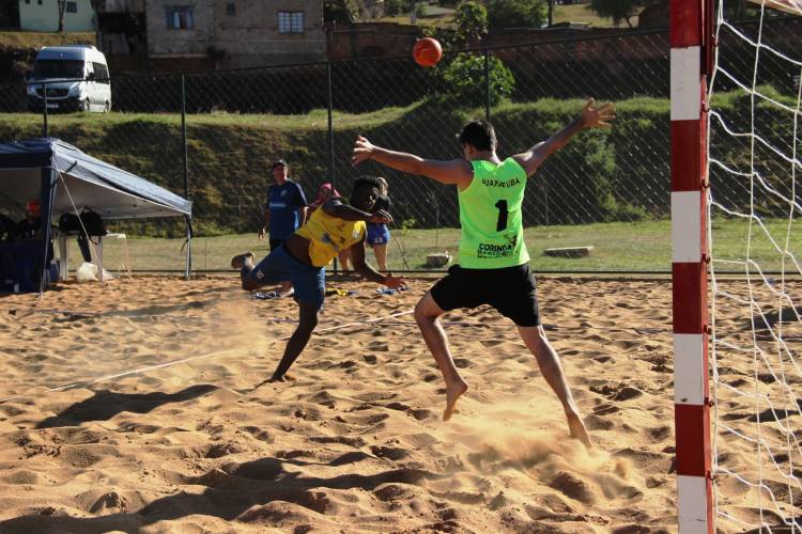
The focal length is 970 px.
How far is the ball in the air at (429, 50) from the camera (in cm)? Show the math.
Endpoints: (427, 36), (427, 67)
Physical span ≈ 25.9 cm
Span in the image = 67 − 36 = 31 px
Depth = focal length × physical span / span in the image = 970 × 25.9 / 31 = 810.4 cm
